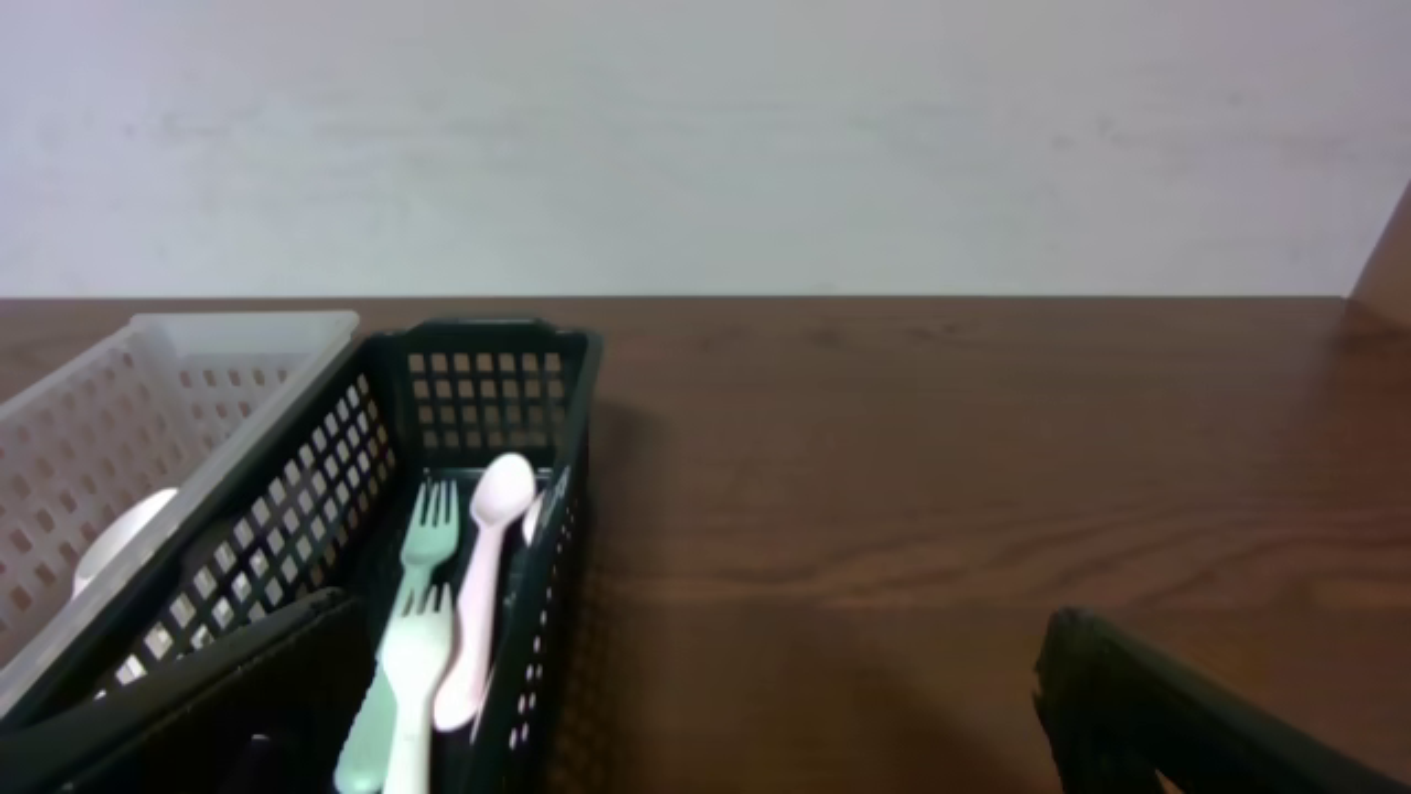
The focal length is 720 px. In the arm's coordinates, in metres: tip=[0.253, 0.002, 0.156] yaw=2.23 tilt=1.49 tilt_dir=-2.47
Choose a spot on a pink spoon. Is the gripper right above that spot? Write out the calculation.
Pink spoon: at (488, 585)
Going straight down, the gripper lands: below the picture
Gap right in the picture: about -0.101 m
Gap up in the picture: about 0.160 m
Picture right, in the arm's axes = (cos(yaw), sin(yaw)) = (cos(2.23), sin(2.23)) = (-0.612, 0.790)
Picture up, in the arm's axes = (-sin(yaw), cos(yaw)) = (-0.790, -0.612)
Move = gap right * picture right + gap up * picture up = -0.101 * (-0.612, 0.790) + 0.160 * (-0.790, -0.612) = (-0.065, -0.178) m
New position = tip + move = (0.253, 0.002) + (-0.065, -0.178) = (0.188, -0.176) m
Distance to move = sqrt((-0.065)^2 + (-0.178)^2) = 0.189 m
Lined up (within 0.02 m)? 0.189 >= 0.02, so no
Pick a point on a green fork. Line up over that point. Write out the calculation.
Green fork: at (428, 539)
Going straight down, the gripper lands: below the picture
Gap right in the picture: about -0.140 m
Gap up in the picture: about 0.195 m
Picture right, in the arm's axes = (cos(yaw), sin(yaw)) = (cos(2.23), sin(2.23)) = (-0.612, 0.790)
Picture up, in the arm's axes = (-sin(yaw), cos(yaw)) = (-0.790, -0.612)
Move = gap right * picture right + gap up * picture up = -0.140 * (-0.612, 0.790) + 0.195 * (-0.790, -0.612) = (-0.068, -0.230) m
New position = tip + move = (0.253, 0.002) + (-0.068, -0.230) = (0.185, -0.228) m
Distance to move = sqrt((-0.068)^2 + (-0.230)^2) = 0.240 m
Lined up before moving (within 0.02 m)? 0.240 >= 0.02, so no
